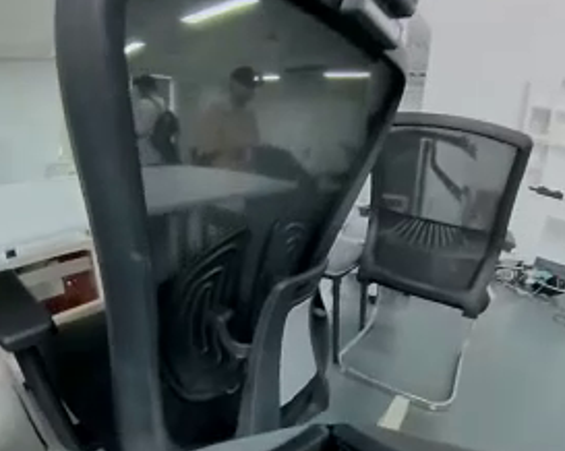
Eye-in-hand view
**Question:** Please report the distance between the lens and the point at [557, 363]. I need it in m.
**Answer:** It's roughly 1.142 meters from the lens.

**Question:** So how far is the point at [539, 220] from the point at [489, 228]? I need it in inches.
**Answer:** Estimated: 81.0 inches.

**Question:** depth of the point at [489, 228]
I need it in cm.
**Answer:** It's 85.0 centimeters away.

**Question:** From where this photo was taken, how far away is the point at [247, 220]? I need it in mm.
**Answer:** The point at [247, 220] sits about 393 millimeters away.

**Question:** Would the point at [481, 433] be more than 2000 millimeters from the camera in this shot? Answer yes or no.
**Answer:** No

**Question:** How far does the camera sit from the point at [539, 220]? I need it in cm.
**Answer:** The point at [539, 220] sits about 218.8 centimeters away.

